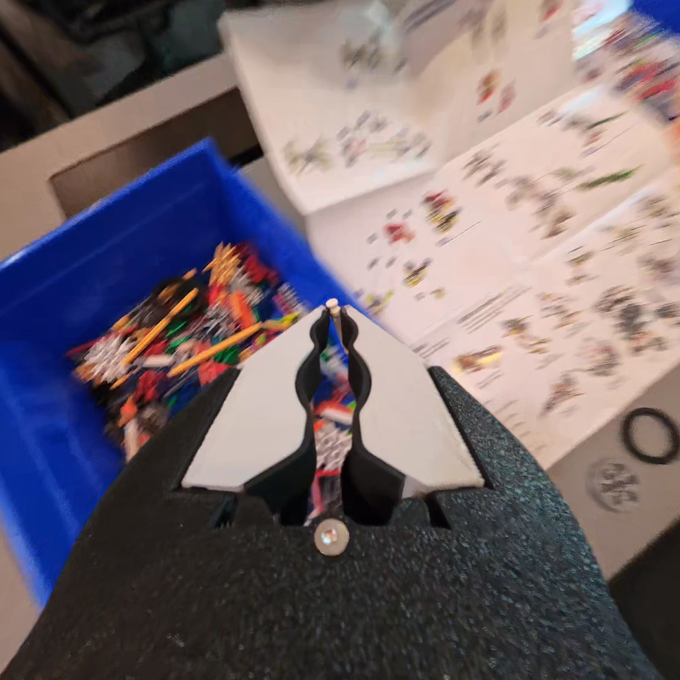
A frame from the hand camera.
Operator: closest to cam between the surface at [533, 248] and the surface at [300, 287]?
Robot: the surface at [300, 287]
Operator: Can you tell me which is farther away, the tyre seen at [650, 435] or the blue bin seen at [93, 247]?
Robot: the tyre
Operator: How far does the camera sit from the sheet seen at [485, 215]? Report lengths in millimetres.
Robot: 316 millimeters
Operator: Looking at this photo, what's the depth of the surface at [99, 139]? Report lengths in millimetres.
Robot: 358 millimeters
